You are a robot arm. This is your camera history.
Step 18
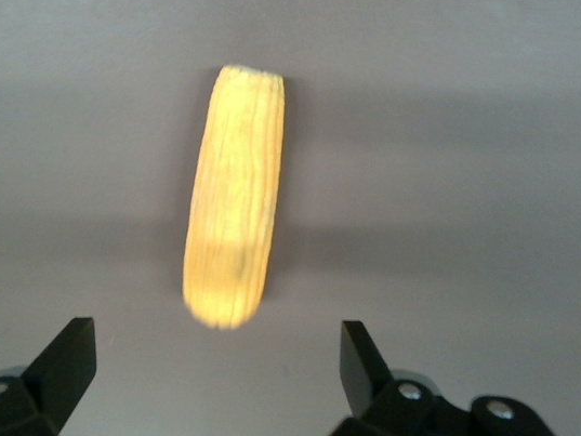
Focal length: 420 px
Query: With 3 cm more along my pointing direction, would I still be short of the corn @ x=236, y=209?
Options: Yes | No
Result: Yes
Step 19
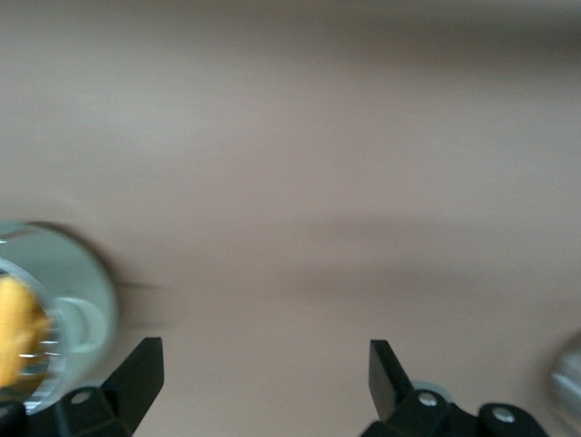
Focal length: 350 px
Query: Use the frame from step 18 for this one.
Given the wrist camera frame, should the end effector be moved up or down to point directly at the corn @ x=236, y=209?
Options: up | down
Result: up
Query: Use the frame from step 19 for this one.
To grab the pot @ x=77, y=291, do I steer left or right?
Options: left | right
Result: left
